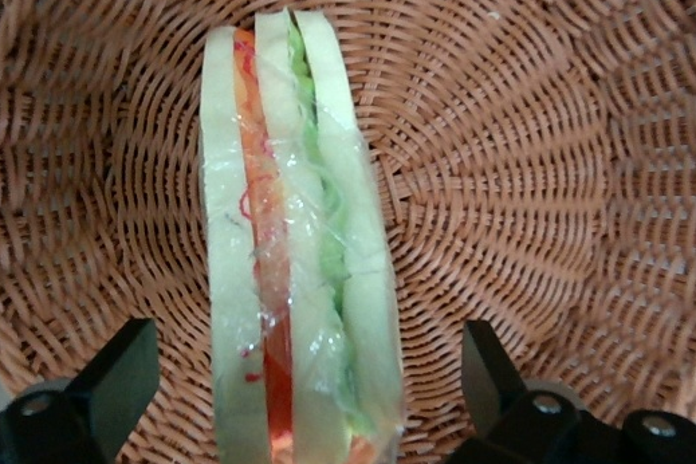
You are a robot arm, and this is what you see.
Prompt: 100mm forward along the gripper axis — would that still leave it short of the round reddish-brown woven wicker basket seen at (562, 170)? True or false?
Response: False

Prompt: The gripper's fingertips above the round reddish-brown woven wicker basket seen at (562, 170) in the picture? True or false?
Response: False

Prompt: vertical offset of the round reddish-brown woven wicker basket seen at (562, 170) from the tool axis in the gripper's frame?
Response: Up 1.6in

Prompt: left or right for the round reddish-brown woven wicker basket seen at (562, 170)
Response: Right

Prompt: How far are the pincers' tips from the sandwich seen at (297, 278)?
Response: Approximately 1.5in

